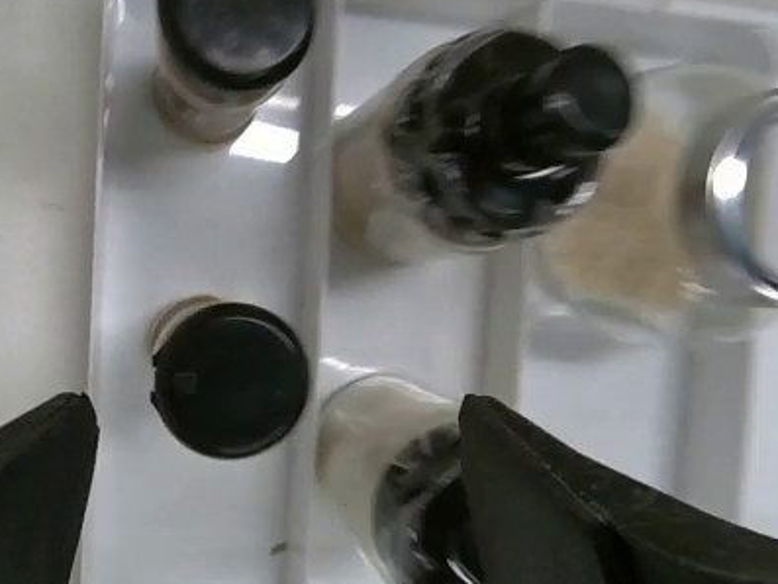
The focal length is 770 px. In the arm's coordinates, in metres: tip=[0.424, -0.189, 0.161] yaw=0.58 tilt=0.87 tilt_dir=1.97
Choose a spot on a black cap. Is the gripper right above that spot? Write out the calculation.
Black cap: at (232, 365)
Going straight down, the gripper lands at: (243, 383)
Offset right in the picture ≈ -0.002 m
Offset up in the picture ≈ 0.004 m
Picture right, in the arm's axes = (cos(yaw), sin(yaw)) = (cos(0.58), sin(0.58)) = (0.836, 0.548)
Picture up, in the arm's axes = (-sin(yaw), cos(yaw)) = (-0.548, 0.836)
Move = offset right × picture right + offset up × picture up = -0.002 × (0.836, 0.548) + 0.004 × (-0.548, 0.836) = (-0.004, 0.002) m
New position = tip + move = (0.424, -0.189) + (-0.004, 0.002) = (0.420, -0.187) m
Distance to move = √((-0.004)² + 0.002²) = 0.004 m
Lined up (within 0.02 m)? 0.004 < 0.02, so yes
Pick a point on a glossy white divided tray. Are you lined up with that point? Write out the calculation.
Glossy white divided tray: at (214, 561)
Going straight down, the gripper lands at: (243, 383)
Offset right in the picture ≈ 0.002 m
Offset up in the picture ≈ -0.084 m
Picture right, in the arm's axes = (cos(yaw), sin(yaw)) = (cos(0.58), sin(0.58)) = (0.836, 0.548)
Picture up, in the arm's axes = (-sin(yaw), cos(yaw)) = (-0.548, 0.836)
Move = offset right × picture right + offset up × picture up = 0.002 × (0.836, 0.548) + (-0.084) × (-0.548, 0.836) = (0.048, -0.069) m
New position = tip + move = (0.424, -0.189) + (0.048, -0.069) = (0.472, -0.258) m
Distance to move = √(0.048² + (-0.069)²) = 0.084 m
Lined up (within 0.02 m)? 0.084 ≥ 0.02, so no
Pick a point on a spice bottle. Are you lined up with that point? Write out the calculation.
Spice bottle: at (477, 149)
Going straight down, the gripper lands at: (243, 383)
Offset right in the picture ≈ 0.060 m
Offset up in the picture ≈ 0.059 m
Picture right, in the arm's axes = (cos(yaw), sin(yaw)) = (cos(0.58), sin(0.58)) = (0.836, 0.548)
Picture up, in the arm's axes = (-sin(yaw), cos(yaw)) = (-0.548, 0.836)
Move = offset right × picture right + offset up × picture up = 0.060 × (0.836, 0.548) + 0.059 × (-0.548, 0.836) = (0.018, 0.082) m
New position = tip + move = (0.424, -0.189) + (0.018, 0.082) = (0.442, -0.107) m
Distance to move = √(0.018² + 0.082²) = 0.084 m
Lined up (within 0.02 m)? 0.084 ≥ 0.02, so no
